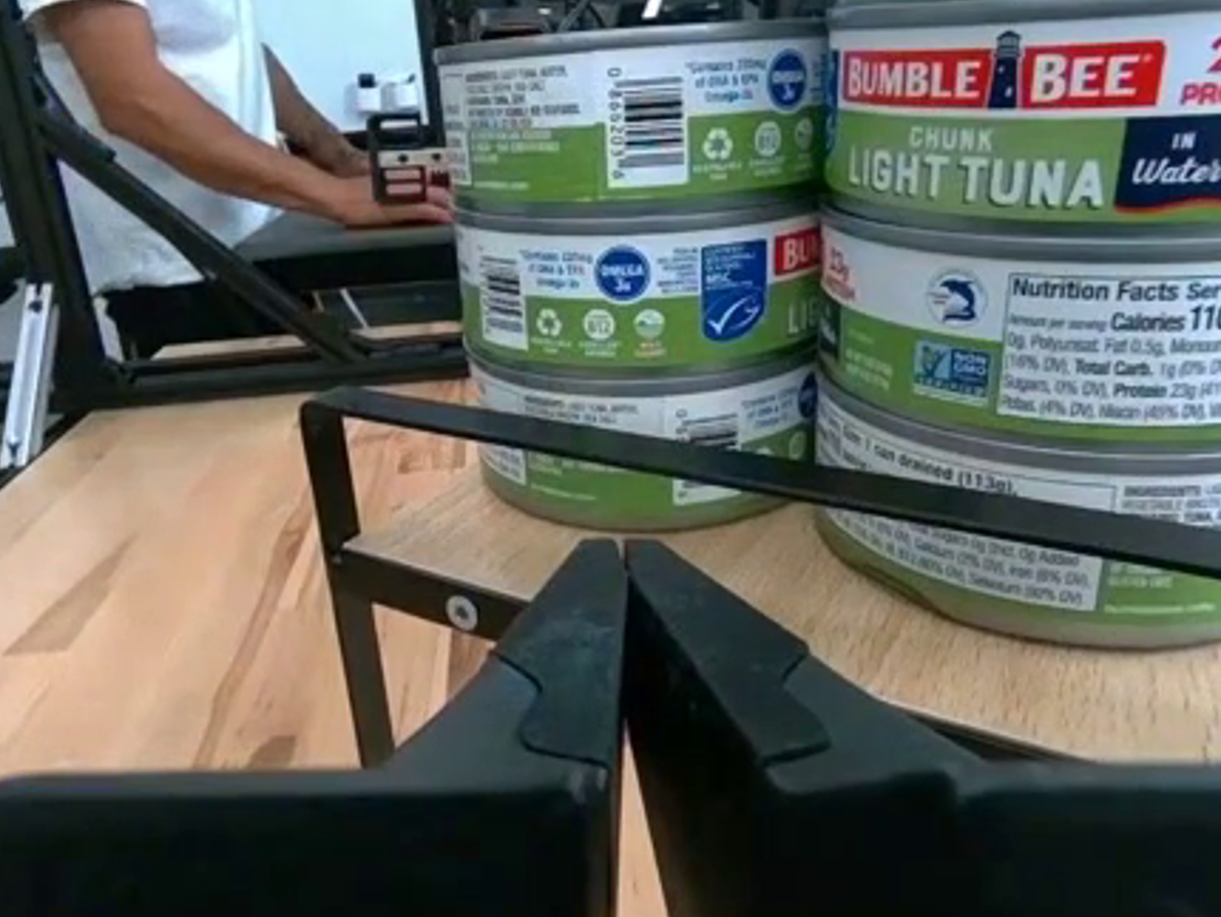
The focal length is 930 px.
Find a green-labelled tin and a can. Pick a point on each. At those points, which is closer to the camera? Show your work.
Green-labelled tin: pixel (1179, 336), depth ≈ 12.6 cm
Can: pixel (648, 114), depth ≈ 16.1 cm
Depths: 12.6 < 16.1
Closer: green-labelled tin
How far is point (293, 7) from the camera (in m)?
2.980
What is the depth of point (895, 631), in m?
0.155
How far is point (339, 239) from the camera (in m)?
1.081
